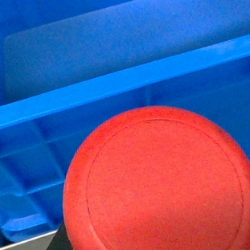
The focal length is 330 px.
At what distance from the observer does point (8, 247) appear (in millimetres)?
262

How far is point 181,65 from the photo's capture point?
0.535 ft

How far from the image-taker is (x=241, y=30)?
0.431 m

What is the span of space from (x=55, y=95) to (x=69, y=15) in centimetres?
35.1

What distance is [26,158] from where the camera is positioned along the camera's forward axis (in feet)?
0.621

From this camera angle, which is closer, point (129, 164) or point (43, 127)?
point (129, 164)

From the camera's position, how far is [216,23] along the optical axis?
44.5 centimetres

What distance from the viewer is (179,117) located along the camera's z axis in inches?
2.77

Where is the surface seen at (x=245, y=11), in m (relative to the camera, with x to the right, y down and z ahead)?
(0.170, -0.161, 0.451)

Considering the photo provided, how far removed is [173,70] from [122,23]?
1.066ft

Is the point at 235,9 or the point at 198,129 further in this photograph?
the point at 235,9

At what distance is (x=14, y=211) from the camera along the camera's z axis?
24.4 cm

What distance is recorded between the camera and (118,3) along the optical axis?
1.596 feet

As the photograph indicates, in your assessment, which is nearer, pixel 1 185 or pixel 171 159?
pixel 171 159

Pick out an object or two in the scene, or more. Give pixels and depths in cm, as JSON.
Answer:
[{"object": "red button", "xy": [164, 201], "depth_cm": 6.4}]

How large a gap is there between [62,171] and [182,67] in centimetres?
10.4

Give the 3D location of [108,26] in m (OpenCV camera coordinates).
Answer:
(-0.024, -0.143, 0.461)

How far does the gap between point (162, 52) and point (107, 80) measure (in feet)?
0.914
